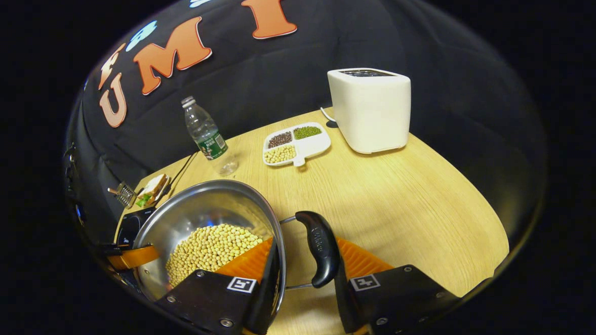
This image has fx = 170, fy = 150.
- pixel (323, 165) depth: 0.309 m
- pixel (234, 264) distance from viewpoint: 0.090 m
- pixel (283, 67) depth from viewpoint: 0.475 m
- pixel (416, 255) camera depth: 0.127 m
- direct distance pixel (416, 255)–pixel (310, 205): 0.180 m
